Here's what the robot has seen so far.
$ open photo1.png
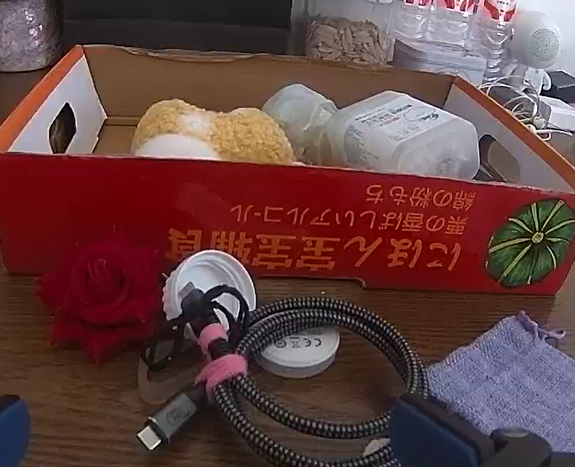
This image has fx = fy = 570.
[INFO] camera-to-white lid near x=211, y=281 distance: 242 mm.
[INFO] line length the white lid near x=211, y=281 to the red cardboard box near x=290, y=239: 51 mm.
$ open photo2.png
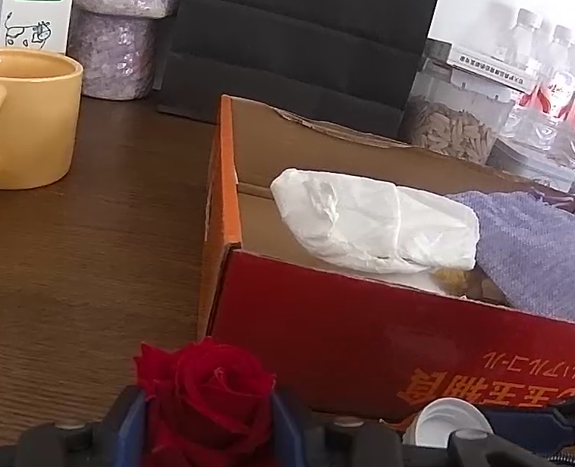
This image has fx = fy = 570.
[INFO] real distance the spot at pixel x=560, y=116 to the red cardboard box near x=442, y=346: 582 mm.
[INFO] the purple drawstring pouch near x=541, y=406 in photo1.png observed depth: 230 mm.
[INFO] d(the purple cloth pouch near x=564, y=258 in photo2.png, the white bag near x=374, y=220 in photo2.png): 121 mm.
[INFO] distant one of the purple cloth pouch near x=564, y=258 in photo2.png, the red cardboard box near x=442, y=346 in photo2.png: The purple cloth pouch.
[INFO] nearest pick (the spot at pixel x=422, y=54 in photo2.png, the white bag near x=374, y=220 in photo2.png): The white bag near x=374, y=220 in photo2.png.
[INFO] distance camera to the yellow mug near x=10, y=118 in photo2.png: 306 mm.
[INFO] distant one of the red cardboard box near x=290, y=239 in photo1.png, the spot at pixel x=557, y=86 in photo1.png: The spot at pixel x=557, y=86 in photo1.png.
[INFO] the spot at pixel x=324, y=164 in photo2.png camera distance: 420 mm.
